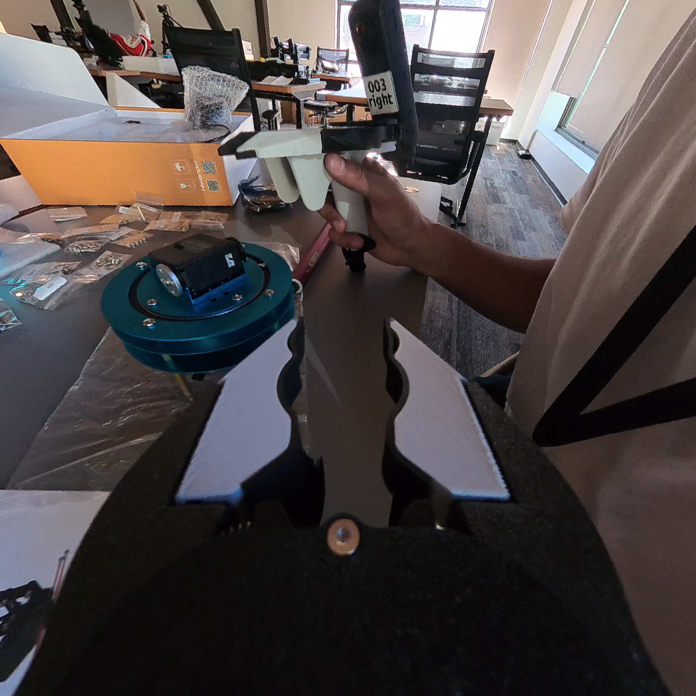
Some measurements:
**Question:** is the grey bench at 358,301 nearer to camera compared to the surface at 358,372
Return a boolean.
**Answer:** False

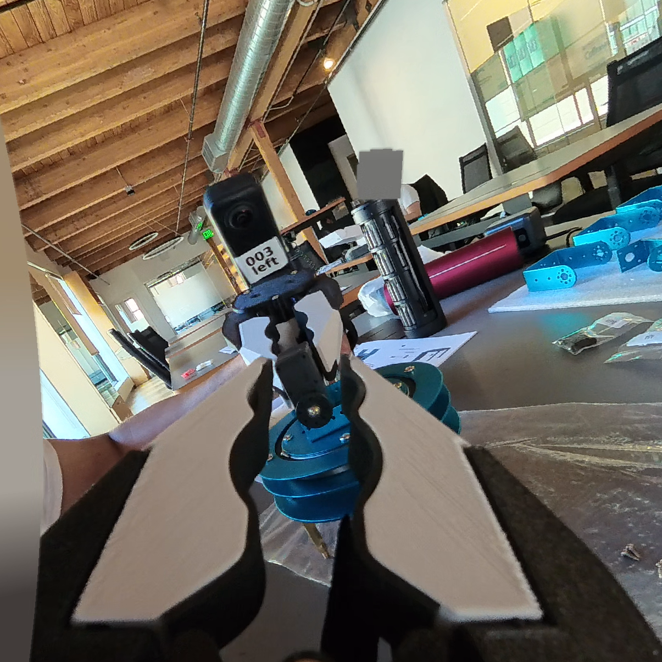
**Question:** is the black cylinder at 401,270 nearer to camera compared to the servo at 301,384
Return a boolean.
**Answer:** False

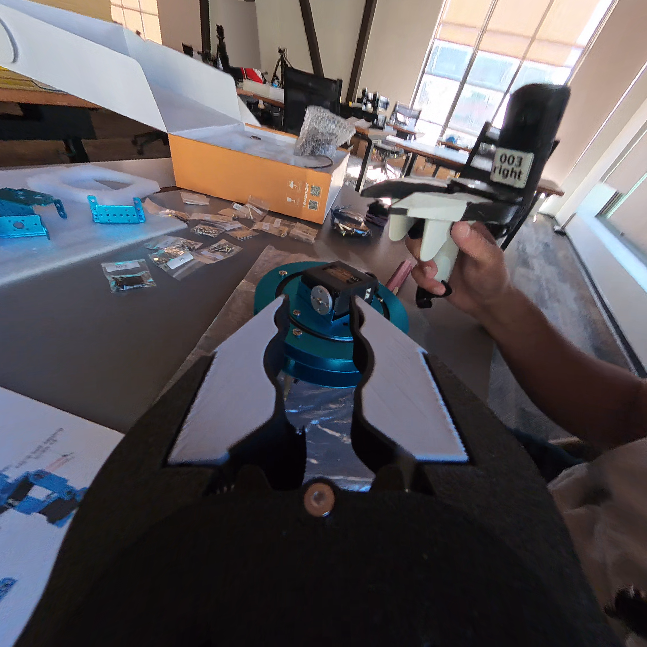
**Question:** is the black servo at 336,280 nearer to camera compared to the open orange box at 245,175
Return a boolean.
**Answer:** True

